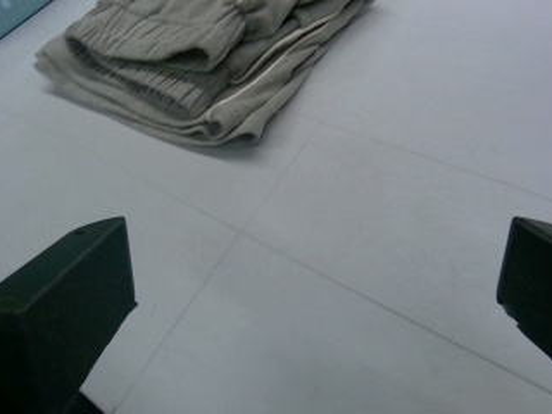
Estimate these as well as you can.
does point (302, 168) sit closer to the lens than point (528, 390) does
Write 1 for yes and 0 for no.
0
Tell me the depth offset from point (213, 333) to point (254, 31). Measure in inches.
2.2 in
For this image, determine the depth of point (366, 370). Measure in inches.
6.6 in
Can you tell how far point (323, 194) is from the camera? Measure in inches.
8.6 in
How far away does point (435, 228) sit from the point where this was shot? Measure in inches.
7.8 in
